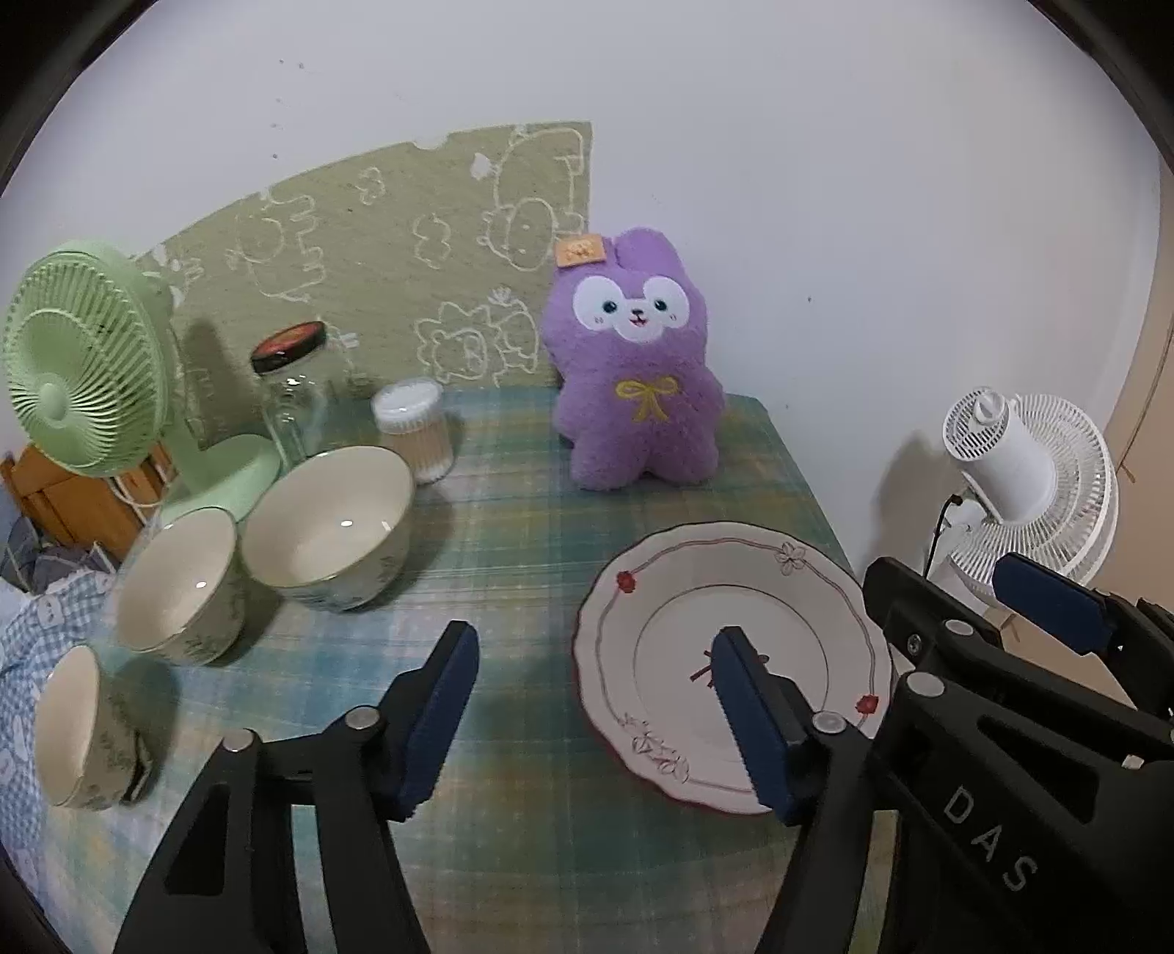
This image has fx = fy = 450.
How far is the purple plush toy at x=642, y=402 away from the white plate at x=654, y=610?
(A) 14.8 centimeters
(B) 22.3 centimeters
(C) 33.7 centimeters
A
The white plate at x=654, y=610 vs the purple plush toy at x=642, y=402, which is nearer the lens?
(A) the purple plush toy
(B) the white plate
B
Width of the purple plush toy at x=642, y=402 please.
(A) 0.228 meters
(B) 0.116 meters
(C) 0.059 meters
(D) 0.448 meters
B
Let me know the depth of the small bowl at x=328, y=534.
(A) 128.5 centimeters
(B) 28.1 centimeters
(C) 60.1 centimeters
B
